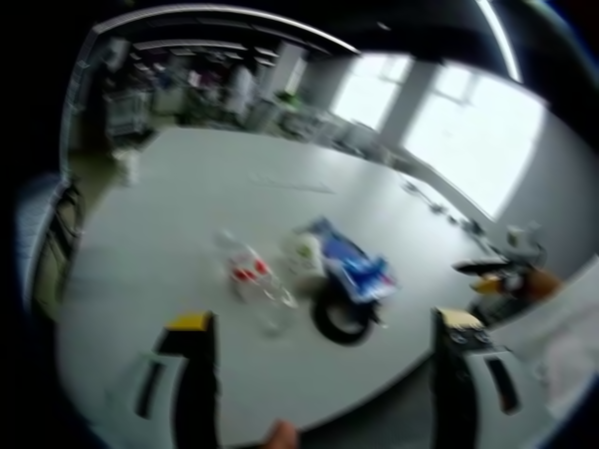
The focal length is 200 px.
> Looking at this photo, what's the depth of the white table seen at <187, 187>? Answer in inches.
About 16.6 in
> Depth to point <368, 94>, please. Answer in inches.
About 122.3 in
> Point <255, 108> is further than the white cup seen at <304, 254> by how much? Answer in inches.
About 44.7 in
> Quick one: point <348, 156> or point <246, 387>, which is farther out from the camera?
Point <348, 156>
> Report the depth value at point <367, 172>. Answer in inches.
About 44.0 in
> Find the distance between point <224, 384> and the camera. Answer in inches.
About 6.5 in
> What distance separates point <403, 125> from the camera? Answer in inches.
About 99.4 in
